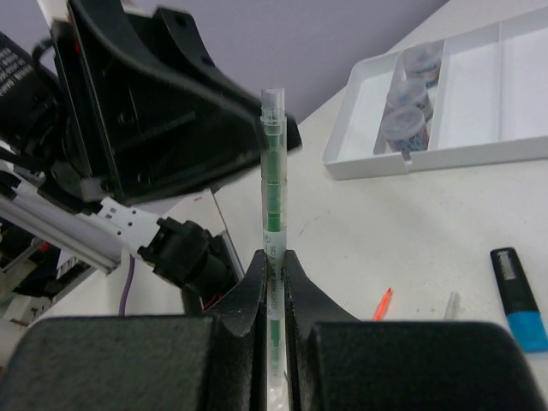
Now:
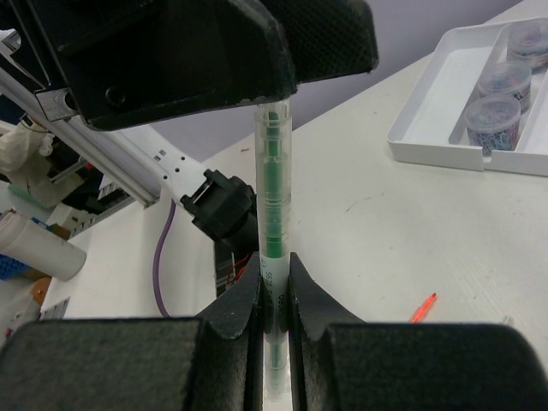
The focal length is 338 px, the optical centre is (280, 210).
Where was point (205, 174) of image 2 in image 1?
[157, 222]
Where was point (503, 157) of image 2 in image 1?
[420, 157]
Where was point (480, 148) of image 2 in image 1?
[400, 153]
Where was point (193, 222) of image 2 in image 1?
[154, 271]
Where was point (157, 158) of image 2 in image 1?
[109, 217]
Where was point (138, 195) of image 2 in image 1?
[99, 264]
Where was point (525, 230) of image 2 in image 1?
[452, 215]
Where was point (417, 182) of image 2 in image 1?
[356, 195]
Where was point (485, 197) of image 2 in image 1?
[415, 194]
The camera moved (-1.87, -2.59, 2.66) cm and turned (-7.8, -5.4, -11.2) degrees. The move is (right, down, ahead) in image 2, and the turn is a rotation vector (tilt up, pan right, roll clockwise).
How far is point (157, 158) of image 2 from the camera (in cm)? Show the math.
Match in image 1: (109, 217)
Lens distortion: small
Without the rotation = (109, 217) rotated by (7.8, 5.4, 11.2) degrees = (152, 142)
Shift in y = 142 − 158 = -16 px
Pixels from centre = 142 − 210 = -68 px
Depth = (focal length × move down − pixels from centre × move ahead) ÷ shift = (338 × (-2.59) − (-68) × 2.66) ÷ (-16) = (-875.42 − (-180.88)) ÷ (-16) = -694.54 ÷ (-16) = 43.4 cm
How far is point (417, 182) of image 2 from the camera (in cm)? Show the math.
Match in image 1: (356, 195)
Lens distortion: small
Without the rotation = (356, 195) rotated by (7.8, 5.4, 11.2) degrees = (397, 167)
Shift in x = 397 − 417 = -20 px
Pixels from centre = 397 − 280 = 117 px
Depth = (focal length × move right − pixels from centre × move ahead) ÷ shift = (338 × (-1.87) − 117 × 2.66) ÷ (-20) = (-632.06 − 311.22) ÷ (-20) = -943.28 ÷ (-20) = 47.2 cm
